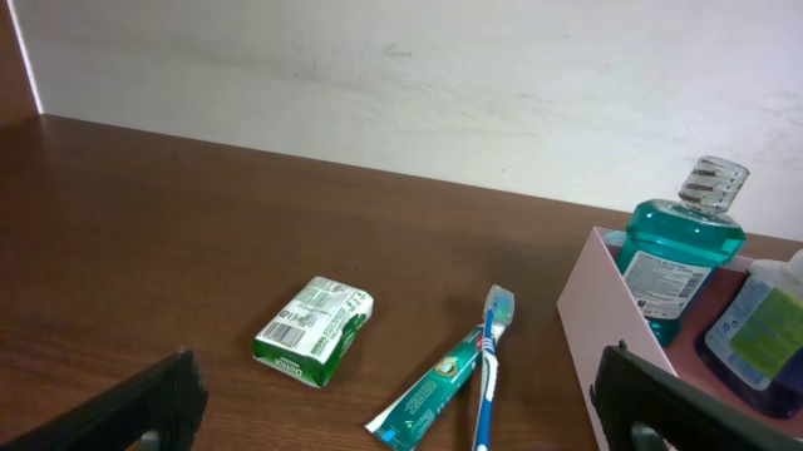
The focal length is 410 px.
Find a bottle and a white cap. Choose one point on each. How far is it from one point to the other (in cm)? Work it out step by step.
Bottle: pixel (684, 239), depth ≈ 30.7 cm
White cap: pixel (715, 181), depth ≈ 28.2 cm
Difference across the image ≈ 4.2 cm
Depth difference = 30.7 − 28.2 = 2.5 cm
Straight-line distance = √(difference across the image² + depth difference²) = √(4.2² + 2.5²) = 4.9 cm
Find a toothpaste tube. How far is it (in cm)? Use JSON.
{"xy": [399, 425], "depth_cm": 25.7}
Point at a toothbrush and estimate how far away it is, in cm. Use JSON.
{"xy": [497, 313], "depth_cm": 33.6}
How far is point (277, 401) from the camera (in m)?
0.27
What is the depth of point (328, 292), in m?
0.32
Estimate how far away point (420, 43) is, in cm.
53.4
